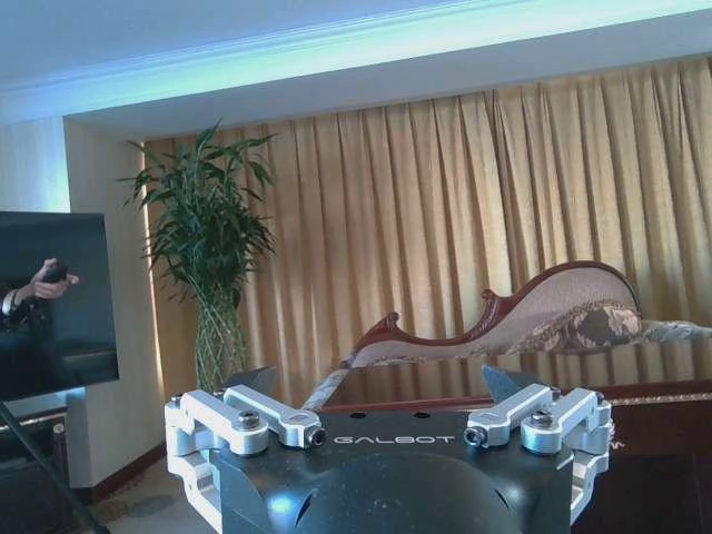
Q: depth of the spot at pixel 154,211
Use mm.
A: roughly 3317 mm
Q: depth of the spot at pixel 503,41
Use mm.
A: roughly 2335 mm
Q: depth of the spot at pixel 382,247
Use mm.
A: roughly 3165 mm
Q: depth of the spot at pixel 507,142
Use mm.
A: roughly 3100 mm
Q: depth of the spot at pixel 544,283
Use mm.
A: roughly 2510 mm
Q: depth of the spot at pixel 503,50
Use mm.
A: roughly 2434 mm
